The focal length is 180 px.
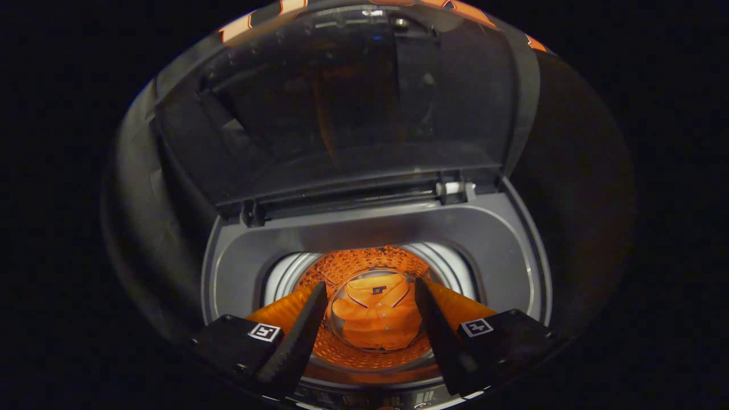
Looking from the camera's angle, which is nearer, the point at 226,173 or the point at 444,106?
the point at 444,106

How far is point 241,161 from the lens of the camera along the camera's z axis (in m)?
0.16

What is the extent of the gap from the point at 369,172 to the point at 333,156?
41mm

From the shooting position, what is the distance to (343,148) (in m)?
0.16

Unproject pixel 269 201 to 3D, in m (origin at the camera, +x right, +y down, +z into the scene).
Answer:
(-0.124, -0.009, 0.202)

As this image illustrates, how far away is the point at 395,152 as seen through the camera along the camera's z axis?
16.7cm

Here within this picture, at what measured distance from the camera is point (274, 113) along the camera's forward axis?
0.415ft

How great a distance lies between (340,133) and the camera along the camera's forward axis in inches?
5.96

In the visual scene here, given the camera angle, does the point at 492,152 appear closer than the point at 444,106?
No

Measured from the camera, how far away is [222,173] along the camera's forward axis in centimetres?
17.1

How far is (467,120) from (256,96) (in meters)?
0.20

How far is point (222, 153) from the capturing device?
15.1 cm

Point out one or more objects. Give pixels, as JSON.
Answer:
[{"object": "washing machine", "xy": [364, 228]}, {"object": "folded orange shirt", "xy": [379, 322]}, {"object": "drum", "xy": [342, 267]}]

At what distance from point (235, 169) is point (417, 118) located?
0.680 ft

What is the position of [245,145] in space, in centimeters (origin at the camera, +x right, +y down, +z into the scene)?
(-13.1, -7.6, 14.9)

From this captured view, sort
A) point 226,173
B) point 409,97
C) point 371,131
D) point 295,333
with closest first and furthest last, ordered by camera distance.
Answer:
point 295,333
point 409,97
point 371,131
point 226,173

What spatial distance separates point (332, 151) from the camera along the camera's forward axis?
166mm

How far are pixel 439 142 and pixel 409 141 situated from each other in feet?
0.10
